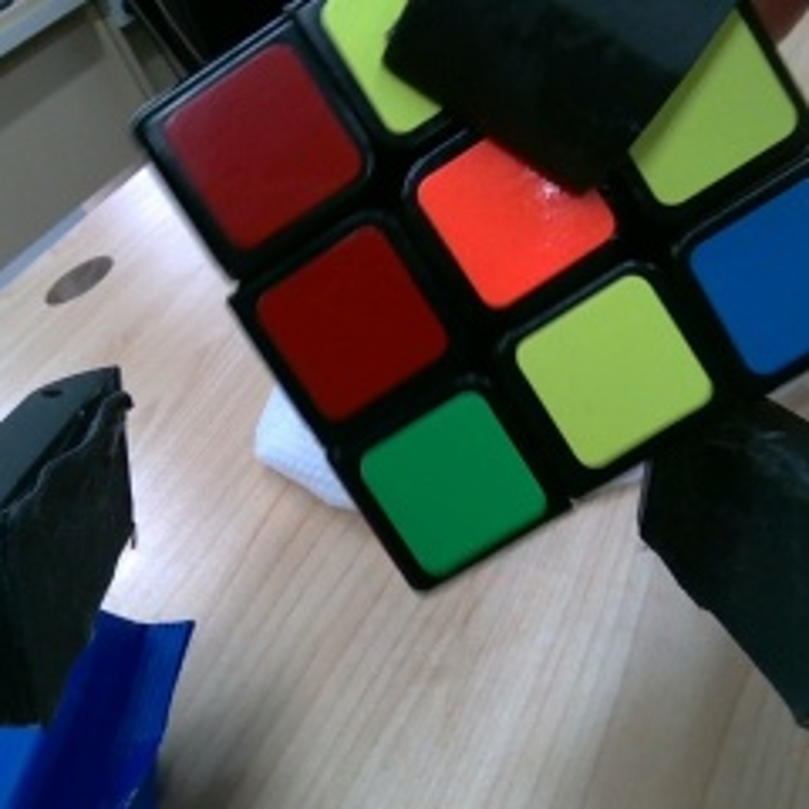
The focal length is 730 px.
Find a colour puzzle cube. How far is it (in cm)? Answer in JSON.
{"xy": [510, 328], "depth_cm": 8.5}
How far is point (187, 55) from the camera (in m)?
1.407
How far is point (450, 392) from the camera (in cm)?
8.6
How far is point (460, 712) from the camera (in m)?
0.165
